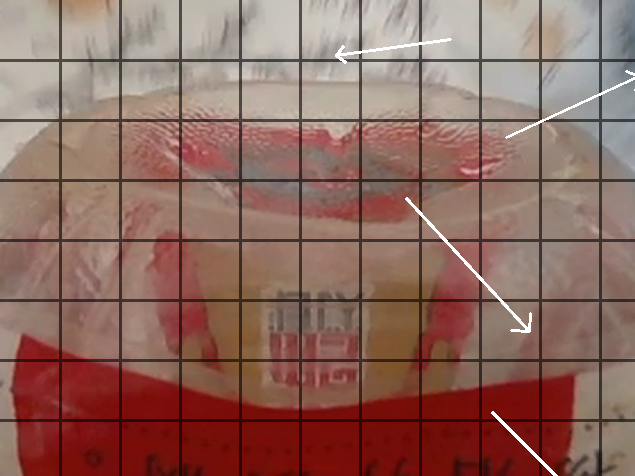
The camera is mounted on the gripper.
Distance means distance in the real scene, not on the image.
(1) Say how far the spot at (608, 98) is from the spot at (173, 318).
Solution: 21.8 cm
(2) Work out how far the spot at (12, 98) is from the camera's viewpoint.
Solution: 23.8 cm
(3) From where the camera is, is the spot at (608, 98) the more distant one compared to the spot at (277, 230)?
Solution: Yep
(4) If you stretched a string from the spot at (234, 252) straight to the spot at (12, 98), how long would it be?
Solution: 19.8 cm
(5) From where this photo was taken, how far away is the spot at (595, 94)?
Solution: 25.1 cm
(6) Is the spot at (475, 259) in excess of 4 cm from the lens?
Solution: Yep
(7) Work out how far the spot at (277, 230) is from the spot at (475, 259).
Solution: 1.4 cm
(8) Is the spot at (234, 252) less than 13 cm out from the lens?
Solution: Yep
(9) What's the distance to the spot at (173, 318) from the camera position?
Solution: 5.8 cm
